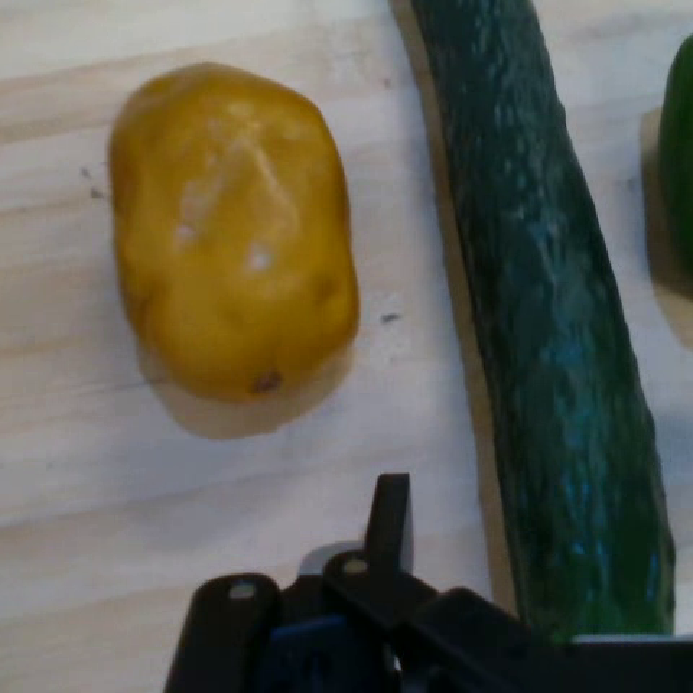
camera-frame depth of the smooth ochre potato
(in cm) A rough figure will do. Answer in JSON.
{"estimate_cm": 20}
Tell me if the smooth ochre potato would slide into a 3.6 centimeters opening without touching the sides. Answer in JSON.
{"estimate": false}
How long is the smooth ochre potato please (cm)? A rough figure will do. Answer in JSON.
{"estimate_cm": 9}
